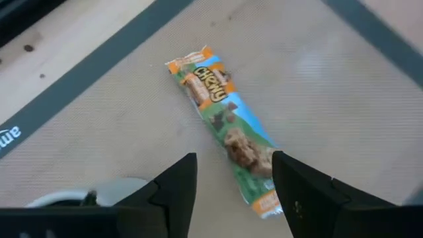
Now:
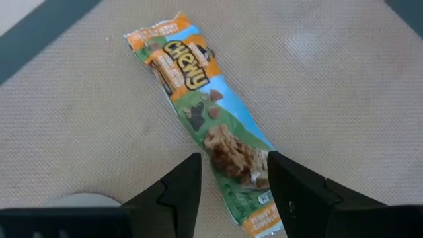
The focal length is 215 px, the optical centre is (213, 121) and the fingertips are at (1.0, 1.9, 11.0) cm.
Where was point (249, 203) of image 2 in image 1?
[258, 188]
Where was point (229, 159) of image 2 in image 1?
[242, 153]
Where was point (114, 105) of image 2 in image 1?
[155, 113]
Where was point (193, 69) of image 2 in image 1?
[216, 87]
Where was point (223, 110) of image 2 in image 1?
[238, 116]
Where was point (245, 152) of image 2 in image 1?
[254, 148]
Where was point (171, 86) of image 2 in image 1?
[199, 99]
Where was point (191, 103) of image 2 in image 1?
[214, 111]
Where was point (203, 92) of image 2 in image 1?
[223, 104]
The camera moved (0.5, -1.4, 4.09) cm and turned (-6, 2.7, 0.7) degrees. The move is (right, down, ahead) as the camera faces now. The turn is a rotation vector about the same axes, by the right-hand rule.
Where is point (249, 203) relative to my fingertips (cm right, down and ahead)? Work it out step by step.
Same point in image 1: (258, 188)
Lens distortion: small
Without the rotation = (258, 188) rotated by (6, -2.7, -0.7) degrees = (247, 163)
Shift in y = 163 - 203 = -40 px
Pixels from centre = 163 - 121 = 42 px
Depth = (focal length * move down - pixels from centre * move ahead) / shift = (215 * (-1.4) - 42 * 4.09) / (-40) = (-301 - 171.78) / (-40) = -472.78 / (-40) = 11.8 cm
Right of the camera = (x - centre x) * depth / focal length = (249 - 213) * 11.8 / 215 = 2.0 cm
Down from the camera = (y - centre y) * depth / focal length = (203 - 121) * 11.8 / 215 = 4.5 cm
From the fingertips = (right, down, depth) - fingertips = (2.0, 4.5, 11.8) - (1.0, 1.9, 11.0) = (1.0, 2.6, 0.8) cm
Between the fingers? no
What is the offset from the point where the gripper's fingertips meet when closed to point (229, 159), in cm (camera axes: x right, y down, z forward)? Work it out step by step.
Same point in image 1: (242, 153)
Lens distortion: small
Without the rotation = (242, 153) rotated by (6, -2.7, -0.7) degrees = (232, 130)
Shift in y = 130 - 159 = -29 px
Pixels from centre = 130 - 121 = 9 px
Depth = (focal length * move down - pixels from centre * move ahead) / shift = (215 * (-1.4) - 9 * 4.09) / (-29) = (-301 - 36.81) / (-29) = -337.81 / (-29) = 11.6 cm
Right of the camera = (x - centre x) * depth / focal length = (229 - 213) * 11.6 / 215 = 0.9 cm
Down from the camera = (y - centre y) * depth / focal length = (159 - 121) * 11.6 / 215 = 2.1 cm
From the fingertips = (right, down, depth) - fingertips = (0.9, 2.1, 11.6) - (1.0, 1.9, 11.0) = (-0.1, 0.2, 0.6) cm
Between the fingers? maybe
